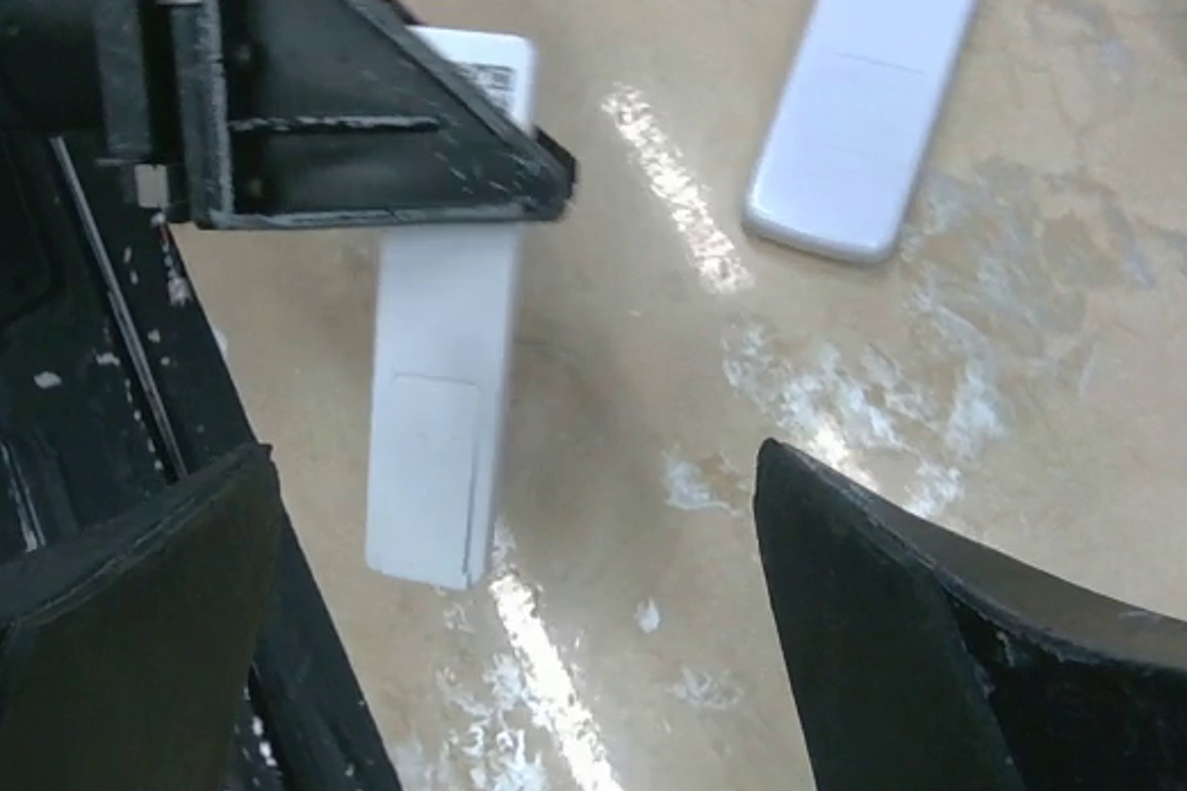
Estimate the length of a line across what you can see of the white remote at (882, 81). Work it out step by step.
Physical size ≈ 5.2 cm
Edge pixels: (799, 53), (941, 101)
Size in pixels = √((941 - 799)² + (101 - 53)²) = 150 px
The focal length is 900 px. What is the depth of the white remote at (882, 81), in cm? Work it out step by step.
Distance from the camera = focal length · physical size / size in pixels = 900 · 5.2 / 150 = 31.2 cm
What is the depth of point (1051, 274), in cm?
30.6
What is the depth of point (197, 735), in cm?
11.0
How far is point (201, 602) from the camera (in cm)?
11.1
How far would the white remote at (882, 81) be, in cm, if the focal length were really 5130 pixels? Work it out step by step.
Distance from the camera = focal length · physical size / size in pixels = 5130 · 5.2 / 150 = 177.8 cm
